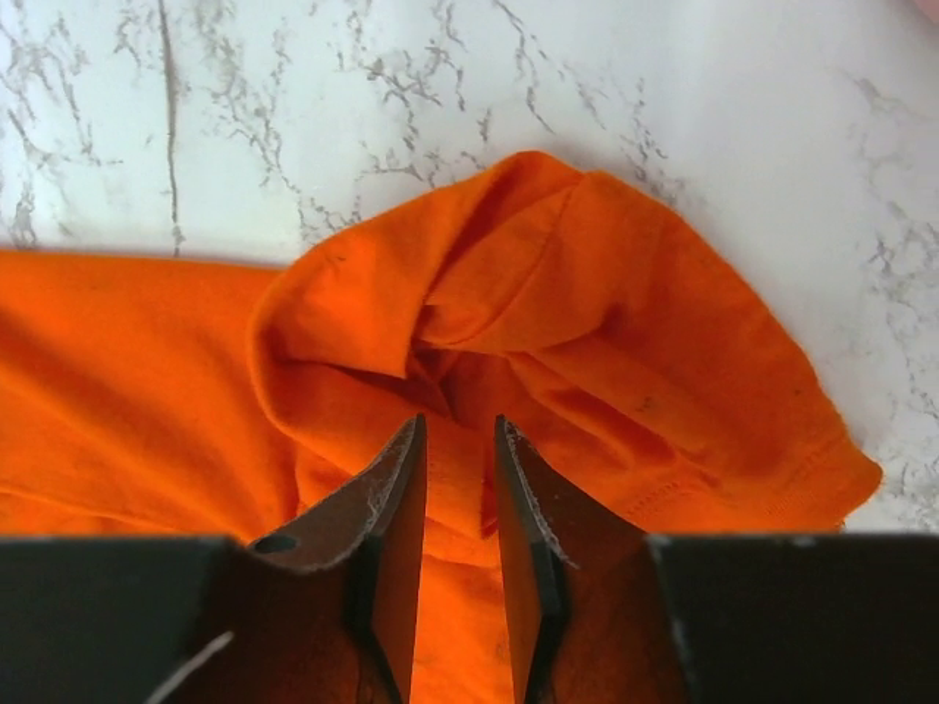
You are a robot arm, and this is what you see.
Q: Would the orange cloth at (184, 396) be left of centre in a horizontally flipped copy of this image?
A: No
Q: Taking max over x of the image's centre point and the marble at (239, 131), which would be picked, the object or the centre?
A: The centre
